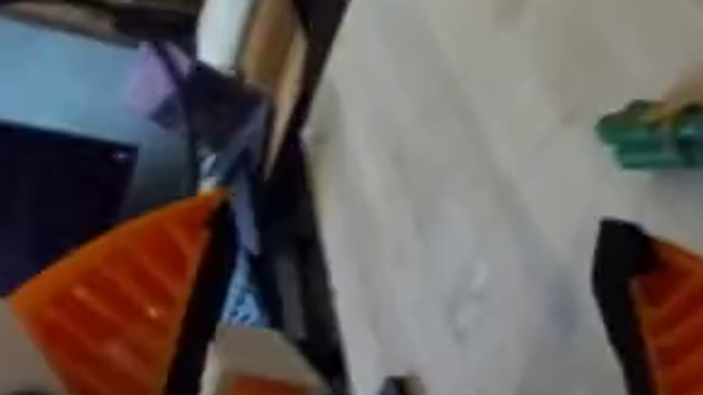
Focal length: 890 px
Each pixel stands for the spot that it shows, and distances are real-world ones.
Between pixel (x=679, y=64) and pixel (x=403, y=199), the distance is 0.3m.
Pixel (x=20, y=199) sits 1.9m from the camera.
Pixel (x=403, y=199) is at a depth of 0.6m.
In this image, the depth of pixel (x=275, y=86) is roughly 1.6m.
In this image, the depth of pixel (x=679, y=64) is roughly 0.4m.
